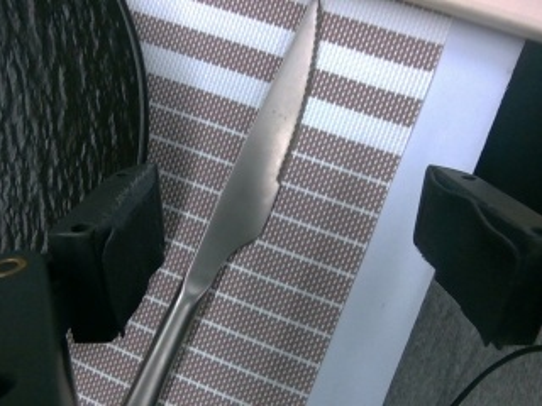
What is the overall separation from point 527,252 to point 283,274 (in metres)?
0.093

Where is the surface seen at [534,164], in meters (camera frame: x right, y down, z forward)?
(0.106, -0.015, 0.149)

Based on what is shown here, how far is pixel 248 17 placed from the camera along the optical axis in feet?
0.494

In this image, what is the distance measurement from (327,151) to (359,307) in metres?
0.063

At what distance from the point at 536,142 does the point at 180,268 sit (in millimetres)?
152

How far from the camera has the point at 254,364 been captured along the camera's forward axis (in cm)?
15.1

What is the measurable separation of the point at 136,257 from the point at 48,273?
0.068 feet

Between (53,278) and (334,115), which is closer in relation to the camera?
(53,278)

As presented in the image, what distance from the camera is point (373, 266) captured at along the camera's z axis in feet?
0.480

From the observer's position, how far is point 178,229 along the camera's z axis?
0.153 m

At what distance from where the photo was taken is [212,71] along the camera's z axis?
15.2cm

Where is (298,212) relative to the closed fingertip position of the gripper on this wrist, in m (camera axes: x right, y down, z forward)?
(0.008, 0.008, 0.041)

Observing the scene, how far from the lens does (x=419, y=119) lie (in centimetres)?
14.4

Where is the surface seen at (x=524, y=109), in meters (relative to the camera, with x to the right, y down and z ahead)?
(0.098, -0.037, 0.143)

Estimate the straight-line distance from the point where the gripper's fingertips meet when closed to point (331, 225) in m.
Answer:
0.047

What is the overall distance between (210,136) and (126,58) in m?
0.044

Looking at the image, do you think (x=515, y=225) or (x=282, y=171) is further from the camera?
(x=282, y=171)

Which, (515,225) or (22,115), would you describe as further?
(22,115)

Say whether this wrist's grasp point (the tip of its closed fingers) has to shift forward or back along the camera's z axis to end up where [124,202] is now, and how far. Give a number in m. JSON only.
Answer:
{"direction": "back", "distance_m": 0.023}

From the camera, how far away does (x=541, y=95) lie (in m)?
0.141

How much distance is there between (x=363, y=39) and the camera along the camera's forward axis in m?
0.146

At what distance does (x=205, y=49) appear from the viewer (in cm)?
15.3

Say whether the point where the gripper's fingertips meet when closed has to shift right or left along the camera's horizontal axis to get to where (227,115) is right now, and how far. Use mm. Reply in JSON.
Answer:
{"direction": "left", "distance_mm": 21}

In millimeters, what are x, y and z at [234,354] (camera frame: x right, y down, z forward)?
(-15, 63, 151)

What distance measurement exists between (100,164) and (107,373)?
89 millimetres
